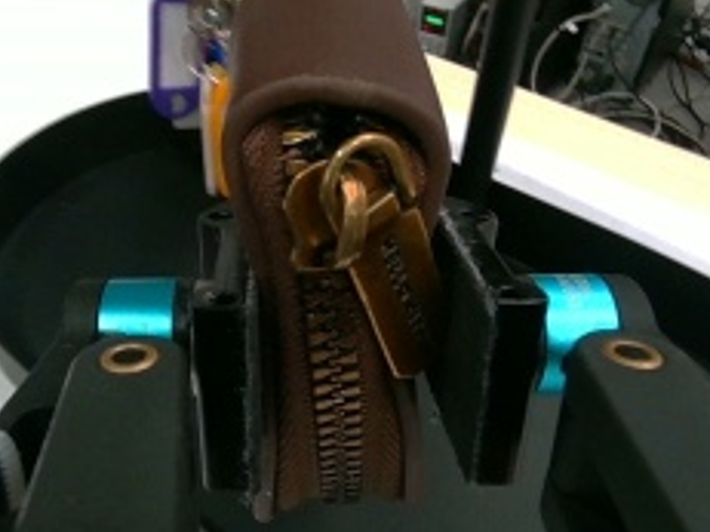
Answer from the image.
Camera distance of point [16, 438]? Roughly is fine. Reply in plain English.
Point [16, 438] has a depth from the camera of 7 centimeters.
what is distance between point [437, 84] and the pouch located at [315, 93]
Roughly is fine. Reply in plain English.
The Euclidean distance from point [437, 84] to the pouch located at [315, 93] measures 30 centimeters.
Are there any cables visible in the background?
Yes, at the upper right.
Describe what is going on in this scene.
A black gripper with shiny teal parts has its two jaws on either side of a brown case with a brass-coloured zipper. Behind it are a round black tray-like surface and some hanging tags in purple and orange. A pale tabletop edge and a tangle of cables can be seen at the upper right.
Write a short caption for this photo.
Gripper holding a brown zippered case
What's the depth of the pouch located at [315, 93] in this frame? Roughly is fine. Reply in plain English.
The distance between the lens and the pouch located at [315, 93] is 9 centimeters.
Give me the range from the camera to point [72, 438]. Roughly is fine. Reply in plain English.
The estimated depth of point [72, 438] from the camera is 6 centimeters.
